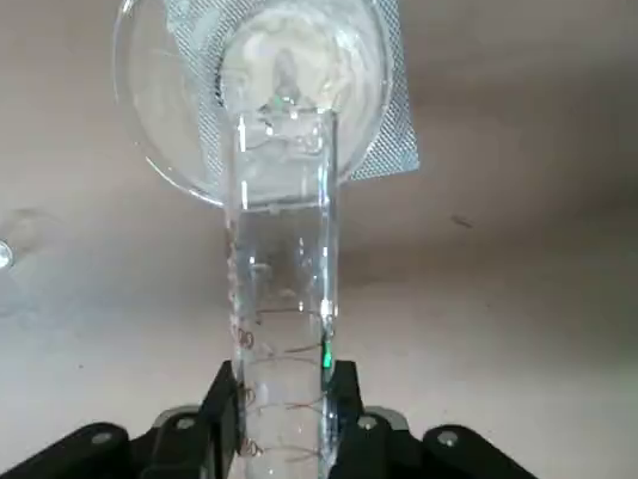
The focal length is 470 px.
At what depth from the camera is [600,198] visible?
1.330 ft

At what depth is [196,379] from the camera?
0.47m

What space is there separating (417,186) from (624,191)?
180 millimetres

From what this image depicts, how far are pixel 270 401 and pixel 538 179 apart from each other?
1.168ft

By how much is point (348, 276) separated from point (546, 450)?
0.931 feet

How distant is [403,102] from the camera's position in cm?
26.4

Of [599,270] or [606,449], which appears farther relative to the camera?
[606,449]

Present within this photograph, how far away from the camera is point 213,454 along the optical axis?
0.365 ft

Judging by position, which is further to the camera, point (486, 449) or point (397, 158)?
point (397, 158)

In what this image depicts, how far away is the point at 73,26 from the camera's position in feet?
1.23

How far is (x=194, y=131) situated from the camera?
259 mm

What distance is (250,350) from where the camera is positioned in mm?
125

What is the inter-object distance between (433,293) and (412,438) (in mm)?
336

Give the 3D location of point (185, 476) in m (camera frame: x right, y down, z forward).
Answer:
(-0.024, 0.043, 0.085)

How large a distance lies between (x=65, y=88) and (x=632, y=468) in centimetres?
66.3

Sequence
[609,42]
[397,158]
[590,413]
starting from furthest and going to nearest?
[590,413] → [609,42] → [397,158]

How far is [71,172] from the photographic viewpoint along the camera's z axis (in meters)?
0.41

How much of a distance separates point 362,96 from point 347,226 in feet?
0.63

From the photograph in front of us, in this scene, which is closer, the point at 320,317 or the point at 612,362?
the point at 320,317

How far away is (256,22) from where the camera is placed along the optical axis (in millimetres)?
227

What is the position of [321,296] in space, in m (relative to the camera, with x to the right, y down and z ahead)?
(0.001, 0.015, 0.122)

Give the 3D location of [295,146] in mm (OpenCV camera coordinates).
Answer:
(-6, -23, 116)

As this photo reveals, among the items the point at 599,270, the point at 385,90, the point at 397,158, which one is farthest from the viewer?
the point at 599,270
